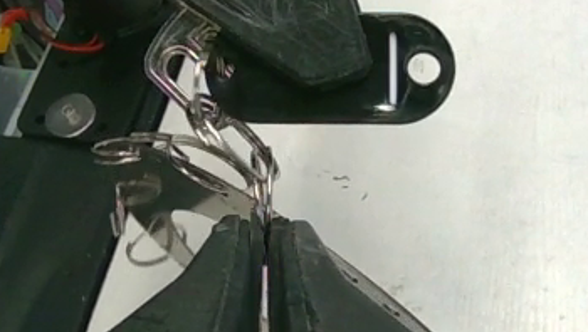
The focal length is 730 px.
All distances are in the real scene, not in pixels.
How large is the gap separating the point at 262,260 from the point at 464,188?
256mm

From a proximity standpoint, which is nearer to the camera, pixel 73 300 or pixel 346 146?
pixel 73 300

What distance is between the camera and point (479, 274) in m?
0.349

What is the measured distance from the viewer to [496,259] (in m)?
0.351

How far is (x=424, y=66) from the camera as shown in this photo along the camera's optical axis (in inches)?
5.53

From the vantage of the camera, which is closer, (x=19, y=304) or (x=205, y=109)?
(x=205, y=109)

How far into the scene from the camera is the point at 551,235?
354 millimetres

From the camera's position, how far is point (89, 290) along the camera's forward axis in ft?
1.208

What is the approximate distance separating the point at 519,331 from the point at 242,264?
0.249 m

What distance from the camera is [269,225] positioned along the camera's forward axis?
0.142 metres

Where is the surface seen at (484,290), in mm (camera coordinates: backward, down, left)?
(-345, 58, -89)

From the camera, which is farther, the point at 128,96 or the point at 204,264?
the point at 128,96

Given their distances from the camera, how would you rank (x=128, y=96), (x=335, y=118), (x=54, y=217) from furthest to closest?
(x=128, y=96) > (x=54, y=217) > (x=335, y=118)

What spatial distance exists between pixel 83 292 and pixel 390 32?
274 millimetres

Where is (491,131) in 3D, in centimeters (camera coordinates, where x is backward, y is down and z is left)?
(-38.6, -1.8, -10.3)

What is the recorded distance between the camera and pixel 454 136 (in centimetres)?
38.7

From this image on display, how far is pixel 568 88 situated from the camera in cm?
39.3

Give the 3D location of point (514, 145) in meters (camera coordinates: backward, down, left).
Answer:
(-0.380, -0.011, -0.114)

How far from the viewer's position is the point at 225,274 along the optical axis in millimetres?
108

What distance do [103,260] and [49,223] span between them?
4.0cm

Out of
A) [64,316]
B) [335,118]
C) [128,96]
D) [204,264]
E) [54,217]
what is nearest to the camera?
[204,264]

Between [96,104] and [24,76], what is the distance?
0.199ft

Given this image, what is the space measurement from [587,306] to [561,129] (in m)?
0.095
